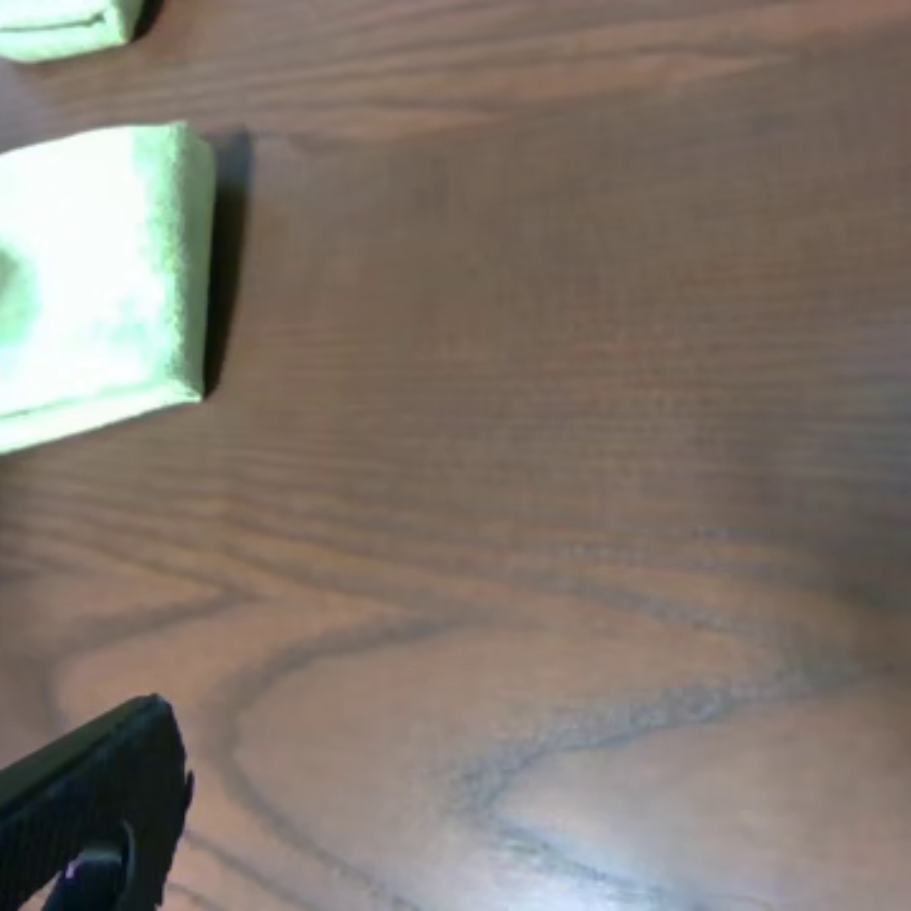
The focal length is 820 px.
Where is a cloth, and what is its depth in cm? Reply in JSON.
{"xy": [44, 241], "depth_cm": 32.3}
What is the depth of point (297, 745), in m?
0.244
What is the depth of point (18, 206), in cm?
32.6
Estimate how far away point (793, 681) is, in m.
0.192
